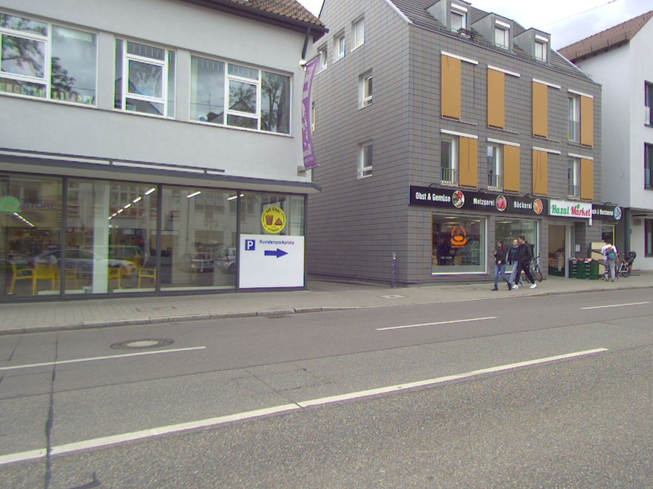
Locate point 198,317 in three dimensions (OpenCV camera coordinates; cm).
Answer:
(-256, 141, 959)

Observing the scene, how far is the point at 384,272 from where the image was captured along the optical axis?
57.2ft

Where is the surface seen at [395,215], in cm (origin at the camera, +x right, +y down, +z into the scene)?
(251, -103, 1700)

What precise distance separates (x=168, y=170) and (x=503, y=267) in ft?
35.9

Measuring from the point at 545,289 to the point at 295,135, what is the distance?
9358 mm

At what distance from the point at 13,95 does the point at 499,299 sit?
12.7m

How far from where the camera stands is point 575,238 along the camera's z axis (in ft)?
71.4

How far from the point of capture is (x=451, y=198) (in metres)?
17.4

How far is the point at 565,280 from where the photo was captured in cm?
1766

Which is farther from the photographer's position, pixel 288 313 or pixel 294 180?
pixel 294 180

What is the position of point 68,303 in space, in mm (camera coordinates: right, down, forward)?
(-5682, 1240, 10658)

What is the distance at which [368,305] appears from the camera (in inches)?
447

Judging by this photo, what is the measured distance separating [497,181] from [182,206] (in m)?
12.3

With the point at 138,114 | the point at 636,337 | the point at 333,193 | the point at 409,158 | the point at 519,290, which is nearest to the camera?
the point at 636,337

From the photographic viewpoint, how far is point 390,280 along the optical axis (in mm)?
16678

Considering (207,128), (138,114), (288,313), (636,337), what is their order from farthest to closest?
(207,128) > (138,114) > (288,313) > (636,337)

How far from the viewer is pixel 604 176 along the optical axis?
2436 centimetres

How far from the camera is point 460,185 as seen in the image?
17.8 metres

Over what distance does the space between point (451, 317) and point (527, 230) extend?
13034 mm

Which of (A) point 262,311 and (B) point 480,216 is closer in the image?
(A) point 262,311

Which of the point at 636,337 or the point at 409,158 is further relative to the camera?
the point at 409,158

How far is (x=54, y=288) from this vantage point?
12.0 m

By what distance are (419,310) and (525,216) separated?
11765 mm
